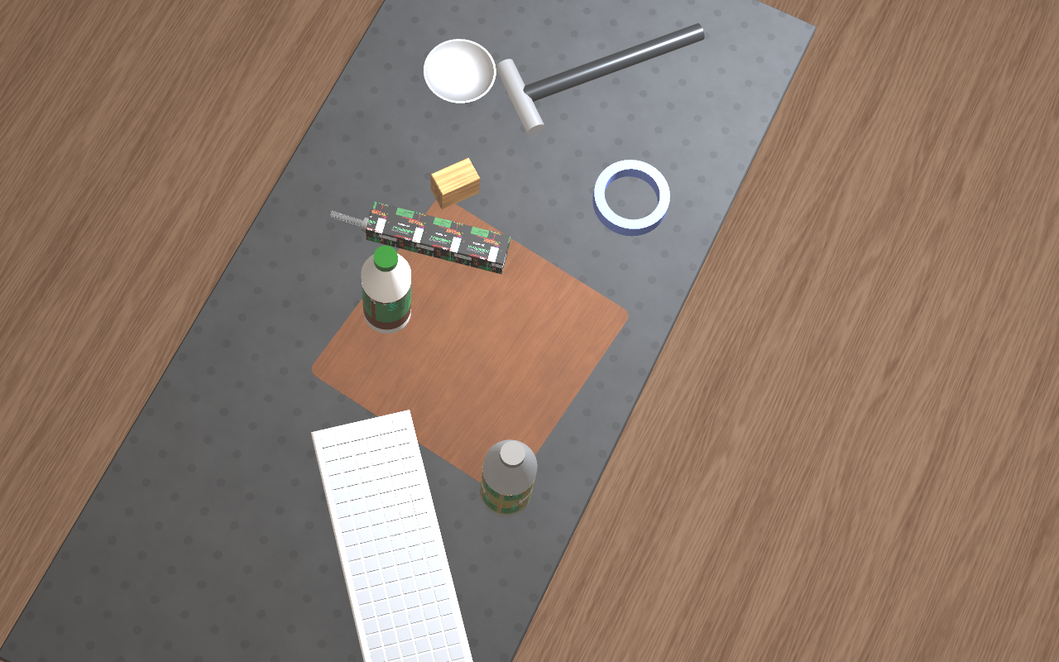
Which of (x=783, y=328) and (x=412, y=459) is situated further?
(x=783, y=328)

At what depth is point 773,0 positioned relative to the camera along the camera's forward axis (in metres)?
3.54

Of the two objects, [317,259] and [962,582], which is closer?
[317,259]

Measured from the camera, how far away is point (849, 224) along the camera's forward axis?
337.9cm

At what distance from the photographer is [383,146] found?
247.4 cm

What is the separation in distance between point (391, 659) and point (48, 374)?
1.23 m

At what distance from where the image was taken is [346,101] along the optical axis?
98.23 inches

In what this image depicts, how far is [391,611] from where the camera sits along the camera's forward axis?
2.23 metres

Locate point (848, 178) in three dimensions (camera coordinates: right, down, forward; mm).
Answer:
(606, -290, 3413)

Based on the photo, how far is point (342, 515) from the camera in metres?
2.27

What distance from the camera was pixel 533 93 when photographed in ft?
8.17

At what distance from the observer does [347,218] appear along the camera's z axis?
2419 mm

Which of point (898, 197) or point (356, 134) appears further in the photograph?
point (898, 197)

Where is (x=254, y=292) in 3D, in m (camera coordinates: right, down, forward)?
(-0.365, -0.051, 2.386)

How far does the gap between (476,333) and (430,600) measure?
36.6cm

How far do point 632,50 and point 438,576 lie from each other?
795 millimetres

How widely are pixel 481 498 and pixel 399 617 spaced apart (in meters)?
0.18
